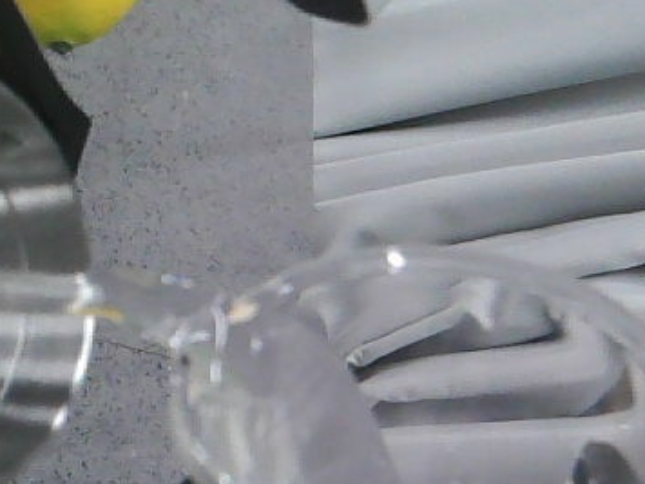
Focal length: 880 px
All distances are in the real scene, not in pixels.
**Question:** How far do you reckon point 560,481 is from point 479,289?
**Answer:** 0.045 meters

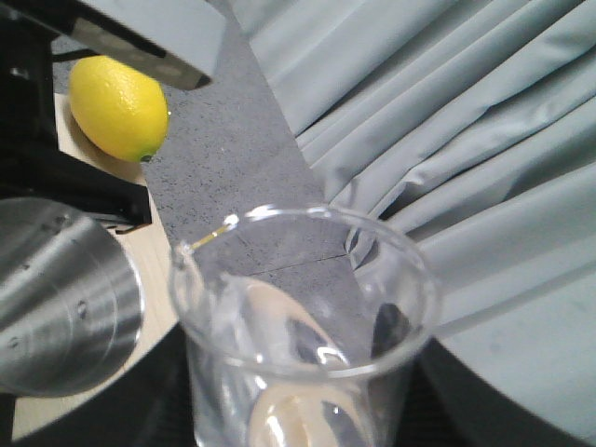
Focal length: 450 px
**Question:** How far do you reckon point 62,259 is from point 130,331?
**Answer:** 0.025 meters

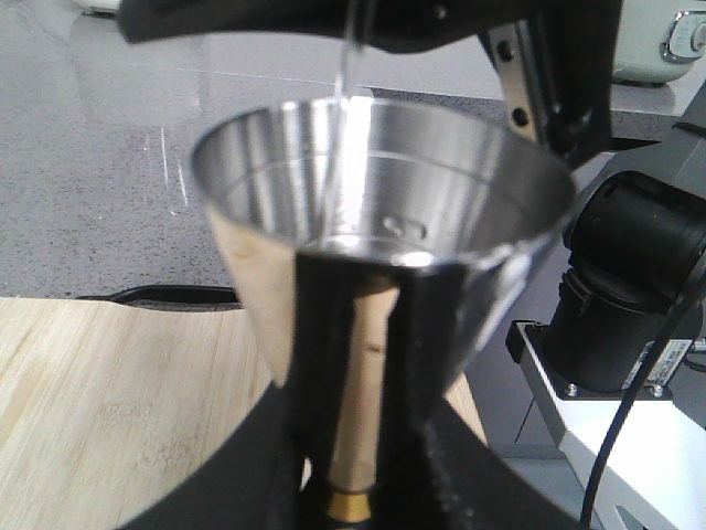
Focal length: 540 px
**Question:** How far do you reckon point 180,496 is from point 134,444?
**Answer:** 0.174 meters

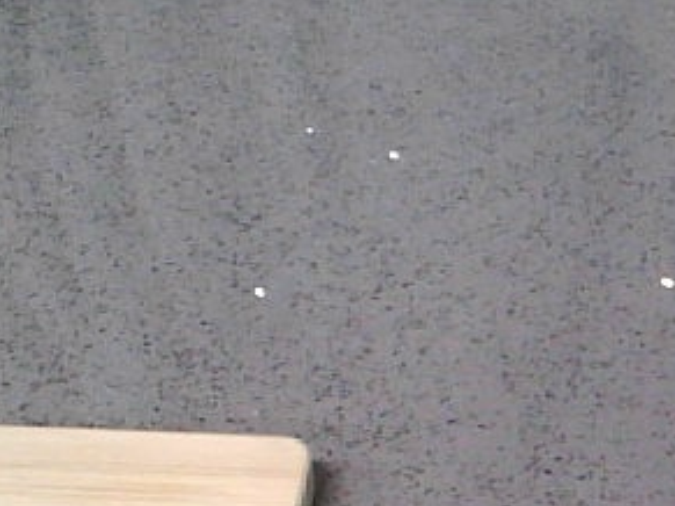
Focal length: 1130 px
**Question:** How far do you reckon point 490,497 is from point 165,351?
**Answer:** 0.132 meters

